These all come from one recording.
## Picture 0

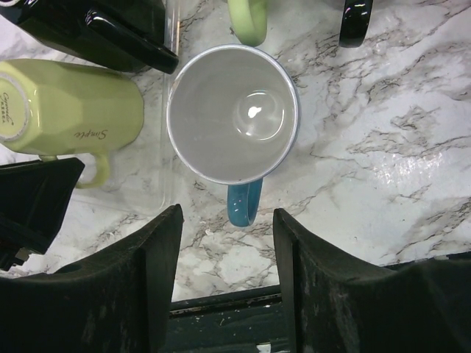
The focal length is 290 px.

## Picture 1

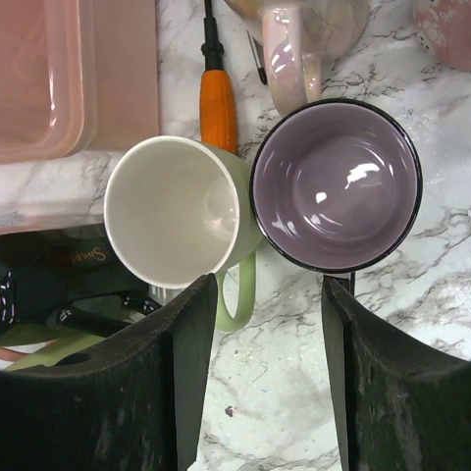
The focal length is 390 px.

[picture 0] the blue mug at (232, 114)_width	8 cm
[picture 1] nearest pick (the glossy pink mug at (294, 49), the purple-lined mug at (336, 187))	The glossy pink mug
